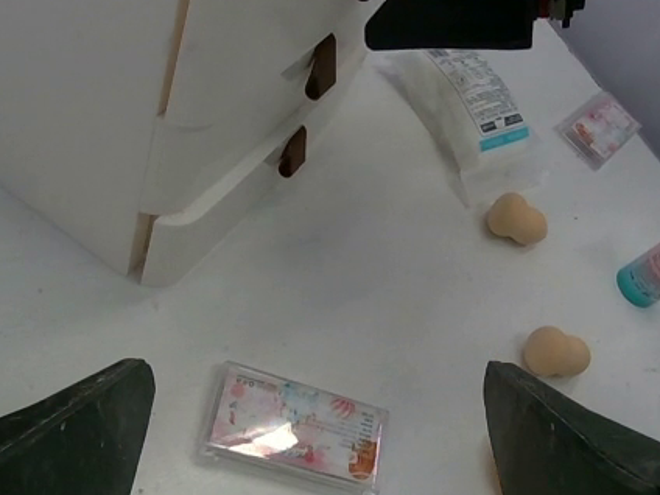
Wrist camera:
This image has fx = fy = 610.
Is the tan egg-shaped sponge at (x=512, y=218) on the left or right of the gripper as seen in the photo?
Right.
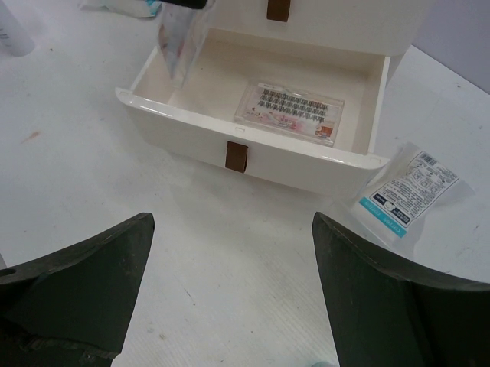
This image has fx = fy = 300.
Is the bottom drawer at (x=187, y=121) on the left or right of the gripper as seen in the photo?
Left.
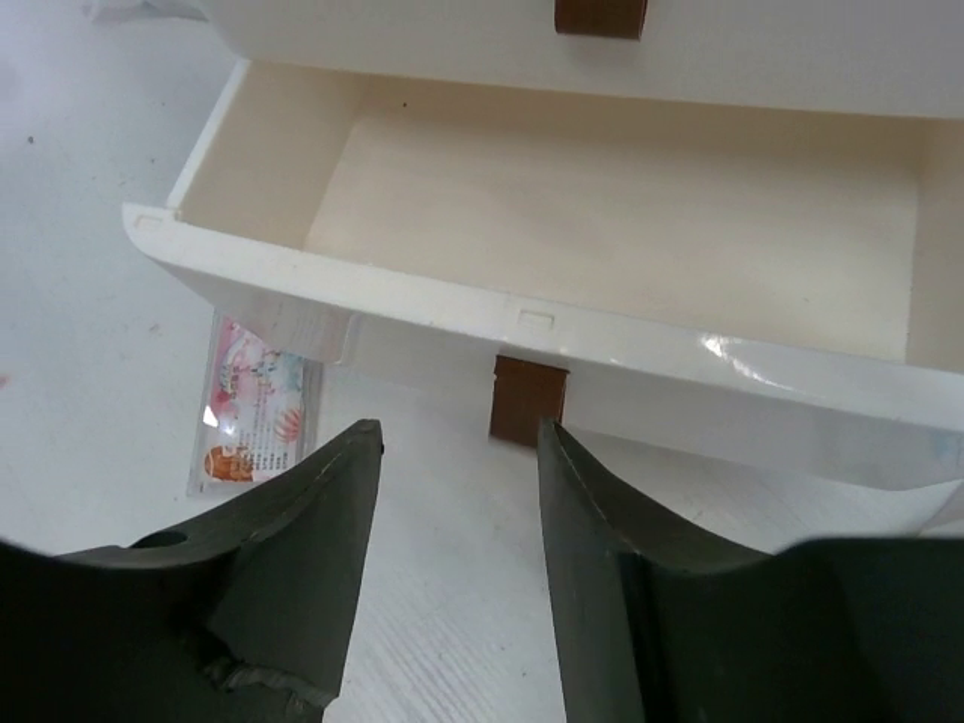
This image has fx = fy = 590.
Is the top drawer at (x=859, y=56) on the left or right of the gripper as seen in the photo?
Right.
